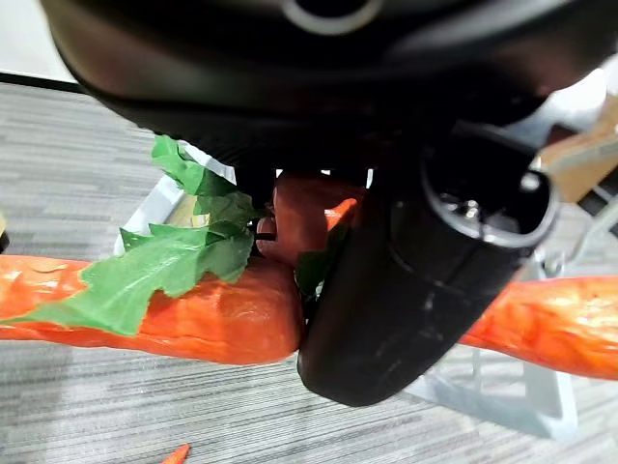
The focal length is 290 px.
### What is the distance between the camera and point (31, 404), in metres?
0.527 metres

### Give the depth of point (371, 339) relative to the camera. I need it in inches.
2.6 inches

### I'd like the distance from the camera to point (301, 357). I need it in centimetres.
8.2 centimetres

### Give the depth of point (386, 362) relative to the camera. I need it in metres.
0.069 metres

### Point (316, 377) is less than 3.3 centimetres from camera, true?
no

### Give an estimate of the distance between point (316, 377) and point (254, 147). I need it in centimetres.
6.0 centimetres

